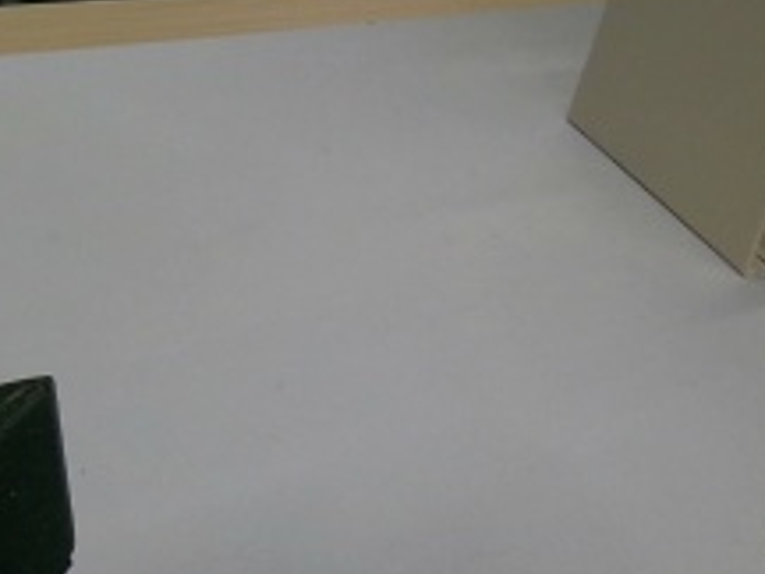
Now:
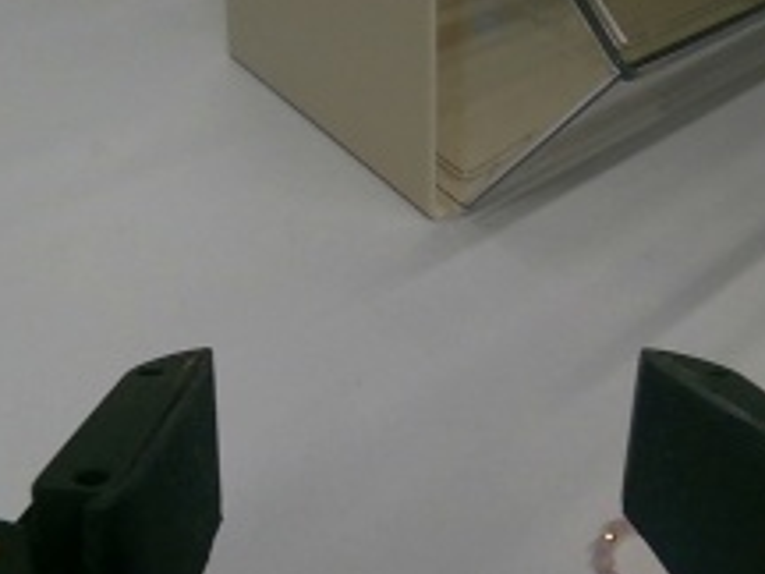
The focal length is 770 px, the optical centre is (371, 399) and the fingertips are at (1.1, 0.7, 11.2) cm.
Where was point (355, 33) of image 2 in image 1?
[716, 114]
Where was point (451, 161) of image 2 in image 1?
[763, 232]
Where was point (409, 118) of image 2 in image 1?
[749, 188]
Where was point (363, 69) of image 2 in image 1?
[713, 143]
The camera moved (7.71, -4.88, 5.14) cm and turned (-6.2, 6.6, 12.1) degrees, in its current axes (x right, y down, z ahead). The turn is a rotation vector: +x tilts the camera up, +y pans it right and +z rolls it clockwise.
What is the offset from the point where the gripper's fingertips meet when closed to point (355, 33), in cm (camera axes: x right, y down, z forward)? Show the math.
In image 1: (716, 114)
Lens distortion: small
Corrected for the turn = (716, 114) rotated by (6.2, -6.6, -12.1) degrees = (554, -30)
Parallax in x = 554 - 355 = 199 px
Pixels from centre = 554 - 371 = 183 px
Depth = (focal length * move right - pixels from centre * move ahead) / parallax = (770 * 7.71 - 183 * 5.14) / 199 = (5936.7 - 940.62) / 199 = 4996.08 / 199 = 25.1 cm
Right of the camera = (x - centre x) * depth / focal length = (355 - 371) * 25.1 / 770 = -0.5 cm
Down from the camera = (y - centre y) * depth / focal length = (33 - 399) * 25.1 / 770 = -11.9 cm
From the fingertips = (right, down, depth) - fingertips = (-0.5, -11.9, 25.1) - (1.1, 0.7, 11.2) = (-1.6, -12.6, 13.9) cm
Would closing now pinch that exact spot? no
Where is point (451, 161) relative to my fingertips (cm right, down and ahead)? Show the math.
In image 1: (763, 232)
Lens distortion: small
Corrected for the turn = (763, 232) rotated by (6.2, -6.6, -12.1) degrees = (618, 84)
Parallax in x = 618 - 451 = 167 px
Pixels from centre = 618 - 371 = 247 px
Depth = (focal length * move right - pixels from centre * move ahead) / parallax = (770 * 7.71 - 247 * 5.14) / 167 = (5936.7 - 1269.58) / 167 = 4667.12 / 167 = 27.9 cm
Right of the camera = (x - centre x) * depth / focal length = (451 - 371) * 27.9 / 770 = 2.9 cm
Down from the camera = (y - centre y) * depth / focal length = (161 - 399) * 27.9 / 770 = -8.6 cm
From the fingertips = (right, down, depth) - fingertips = (2.9, -8.6, 27.9) - (1.1, 0.7, 11.2) = (1.8, -9.3, 16.7) cm
Would closing now pinch that exact spot? no
